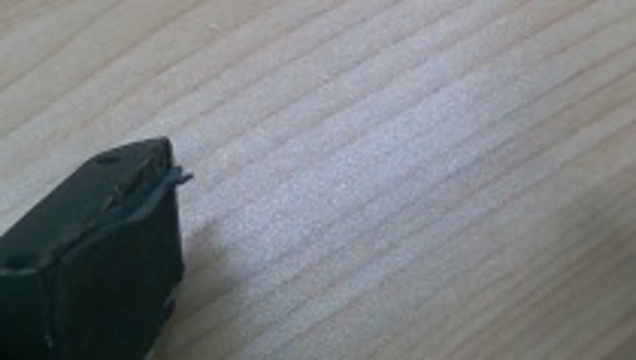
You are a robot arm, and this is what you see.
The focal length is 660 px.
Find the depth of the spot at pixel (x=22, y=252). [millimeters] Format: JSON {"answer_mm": 67}
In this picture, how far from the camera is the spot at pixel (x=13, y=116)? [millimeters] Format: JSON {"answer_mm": 121}
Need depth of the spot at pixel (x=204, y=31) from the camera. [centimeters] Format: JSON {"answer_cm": 12.8}
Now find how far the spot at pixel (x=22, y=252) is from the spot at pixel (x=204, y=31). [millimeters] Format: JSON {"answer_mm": 71}
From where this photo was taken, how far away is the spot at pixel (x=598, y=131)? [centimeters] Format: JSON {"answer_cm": 11.4}
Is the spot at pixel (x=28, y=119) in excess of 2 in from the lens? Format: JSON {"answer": true}
